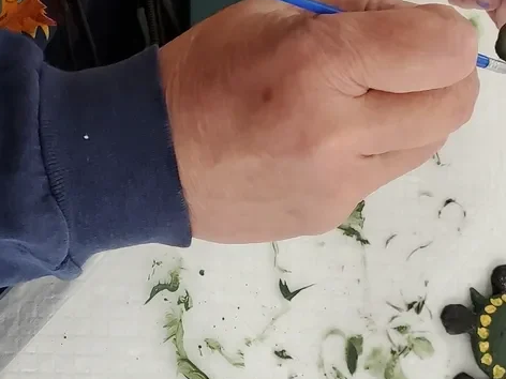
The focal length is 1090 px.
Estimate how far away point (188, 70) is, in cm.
50.3
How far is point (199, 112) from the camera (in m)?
0.496
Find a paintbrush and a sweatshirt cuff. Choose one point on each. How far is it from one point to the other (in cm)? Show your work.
Paintbrush: pixel (329, 9), depth ~ 52.8 cm
Sweatshirt cuff: pixel (113, 156), depth ~ 49.1 cm
Difference across the image ~ 12.9 cm
Depth difference = 52.8 - 49.1 = 3.7 cm
Distance = sqrt(difference across the image**2 + depth difference**2) = sqrt(12.9**2 + 3.7**2) = 13.4 cm
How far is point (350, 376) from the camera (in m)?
0.636
